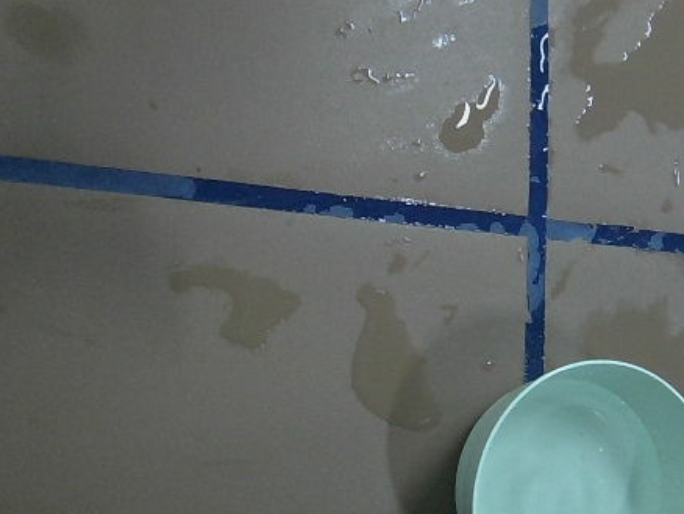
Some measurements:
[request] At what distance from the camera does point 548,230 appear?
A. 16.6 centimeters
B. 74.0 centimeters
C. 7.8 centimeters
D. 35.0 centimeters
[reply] D. 35.0 centimeters
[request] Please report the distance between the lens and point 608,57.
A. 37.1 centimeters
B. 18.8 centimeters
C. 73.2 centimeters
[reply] A. 37.1 centimeters
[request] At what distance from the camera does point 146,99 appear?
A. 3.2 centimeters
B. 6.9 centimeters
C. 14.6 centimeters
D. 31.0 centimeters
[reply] D. 31.0 centimeters
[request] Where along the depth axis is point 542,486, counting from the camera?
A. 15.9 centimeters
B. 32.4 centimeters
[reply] B. 32.4 centimeters
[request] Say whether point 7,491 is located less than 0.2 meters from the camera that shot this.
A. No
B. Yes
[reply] A. No
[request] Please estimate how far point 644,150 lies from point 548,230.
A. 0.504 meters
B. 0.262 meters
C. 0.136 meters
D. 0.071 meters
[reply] D. 0.071 meters
